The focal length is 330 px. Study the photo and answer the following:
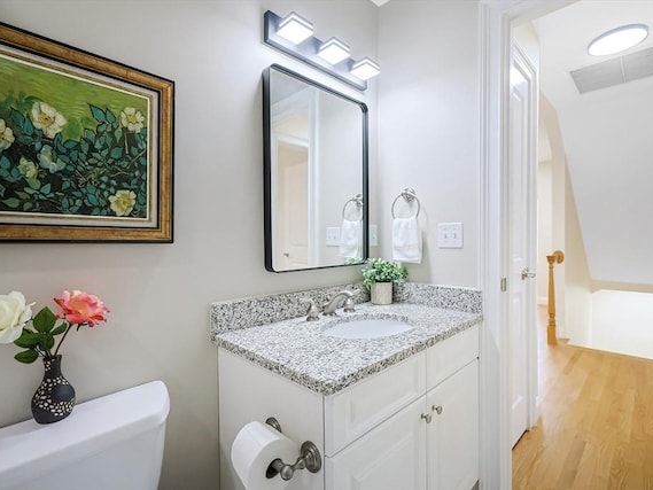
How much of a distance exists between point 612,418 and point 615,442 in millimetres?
309

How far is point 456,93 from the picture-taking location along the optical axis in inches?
61.6

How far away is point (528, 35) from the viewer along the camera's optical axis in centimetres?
197

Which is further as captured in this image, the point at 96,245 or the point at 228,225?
the point at 228,225

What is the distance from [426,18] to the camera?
5.48 feet

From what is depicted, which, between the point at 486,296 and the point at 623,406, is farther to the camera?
the point at 623,406

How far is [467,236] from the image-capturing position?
154cm

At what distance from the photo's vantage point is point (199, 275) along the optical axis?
114cm

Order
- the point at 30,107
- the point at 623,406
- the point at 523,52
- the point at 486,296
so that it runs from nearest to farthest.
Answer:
1. the point at 30,107
2. the point at 486,296
3. the point at 523,52
4. the point at 623,406

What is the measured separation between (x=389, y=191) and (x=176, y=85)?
1.15m

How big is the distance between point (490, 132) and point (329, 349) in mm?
1175

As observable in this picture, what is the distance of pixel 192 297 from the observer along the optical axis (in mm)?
1123

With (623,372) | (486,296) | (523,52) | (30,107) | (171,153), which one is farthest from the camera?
(623,372)

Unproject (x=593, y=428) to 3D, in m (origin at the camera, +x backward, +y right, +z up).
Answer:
(-2.02, 1.65, -1.13)

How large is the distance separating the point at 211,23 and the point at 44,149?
0.73m

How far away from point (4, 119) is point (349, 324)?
129cm

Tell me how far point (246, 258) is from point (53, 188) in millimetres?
613

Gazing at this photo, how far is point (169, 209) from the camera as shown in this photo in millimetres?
1052

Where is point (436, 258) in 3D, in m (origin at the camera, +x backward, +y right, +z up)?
(-1.65, 0.55, -0.07)

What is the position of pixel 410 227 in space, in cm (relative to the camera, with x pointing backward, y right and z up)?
(-168, 43, 9)

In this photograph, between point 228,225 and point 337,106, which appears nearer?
point 228,225

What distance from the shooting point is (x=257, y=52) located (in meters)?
1.32

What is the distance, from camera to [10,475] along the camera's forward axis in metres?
0.66
